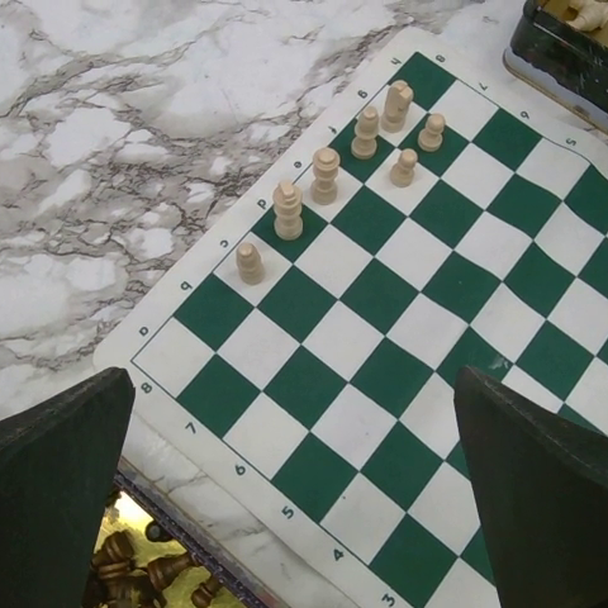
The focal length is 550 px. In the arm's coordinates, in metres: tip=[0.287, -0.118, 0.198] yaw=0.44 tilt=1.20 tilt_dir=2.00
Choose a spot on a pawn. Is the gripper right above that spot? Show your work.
Pawn: at (408, 158)
Where the gripper would land: (298, 443)
Offset right in the picture ~ 0.070 m
Offset up in the picture ~ 0.172 m
Picture right, in the arm's axes = (cos(yaw), sin(yaw)) = (cos(0.44), sin(0.44)) = (0.905, 0.426)
Picture up, in the arm's axes = (-sin(yaw), cos(yaw)) = (-0.426, 0.905)
Move = offset right * picture right + offset up * picture up = 0.070 * (0.905, 0.426) + 0.172 * (-0.426, 0.905) = (-0.010, 0.185) m
New position = tip + move = (0.287, -0.118) + (-0.010, 0.185) = (0.277, 0.067) m
Distance to move = sqrt((-0.010)**2 + 0.185**2) = 0.185 m
Lined up (within 0.02 m)? 0.185 >= 0.02, so no
